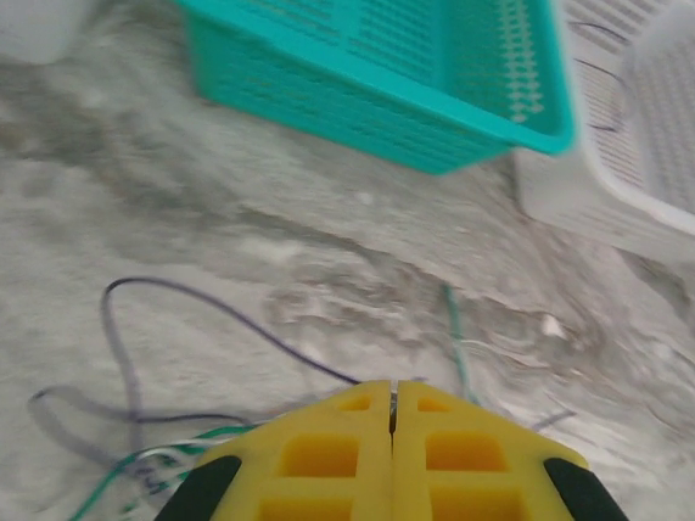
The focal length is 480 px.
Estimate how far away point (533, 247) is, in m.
0.401
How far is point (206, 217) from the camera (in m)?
0.279
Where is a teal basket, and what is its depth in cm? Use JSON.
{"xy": [409, 51], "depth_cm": 42.6}
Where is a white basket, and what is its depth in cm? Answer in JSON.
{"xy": [668, 186], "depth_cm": 50.3}
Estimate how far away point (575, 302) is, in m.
0.396
